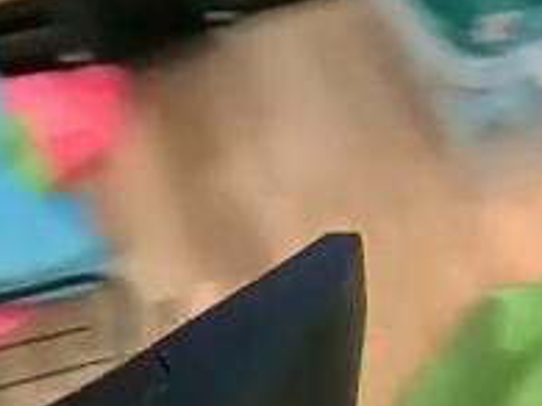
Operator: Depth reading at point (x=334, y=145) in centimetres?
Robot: 64.1 centimetres.
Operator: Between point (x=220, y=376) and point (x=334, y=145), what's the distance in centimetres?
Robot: 57.2 centimetres.
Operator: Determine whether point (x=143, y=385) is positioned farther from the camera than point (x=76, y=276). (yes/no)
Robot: No.
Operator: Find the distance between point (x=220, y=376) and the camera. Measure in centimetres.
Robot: 7.3 centimetres.
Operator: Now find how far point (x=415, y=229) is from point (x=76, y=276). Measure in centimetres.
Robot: 20.4 centimetres.
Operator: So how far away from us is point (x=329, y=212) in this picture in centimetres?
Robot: 61.0 centimetres.
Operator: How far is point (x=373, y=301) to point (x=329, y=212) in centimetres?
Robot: 7.4 centimetres.
